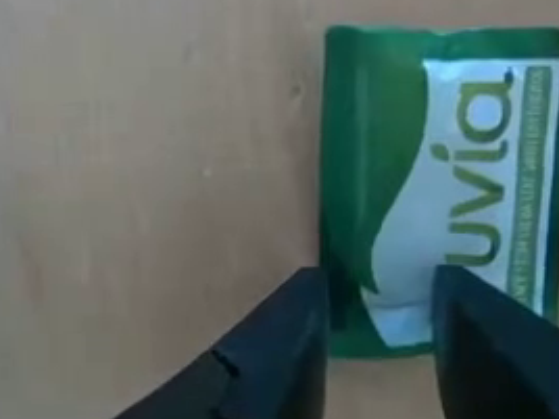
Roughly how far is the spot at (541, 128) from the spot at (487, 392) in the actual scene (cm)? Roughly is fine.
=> 3
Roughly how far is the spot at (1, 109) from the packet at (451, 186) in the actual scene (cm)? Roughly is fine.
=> 6
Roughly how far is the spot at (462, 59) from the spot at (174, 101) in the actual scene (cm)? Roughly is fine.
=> 4
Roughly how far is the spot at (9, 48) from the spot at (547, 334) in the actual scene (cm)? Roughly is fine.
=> 8
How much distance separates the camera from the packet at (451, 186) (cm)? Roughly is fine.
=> 8
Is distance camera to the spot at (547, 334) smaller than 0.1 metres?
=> yep
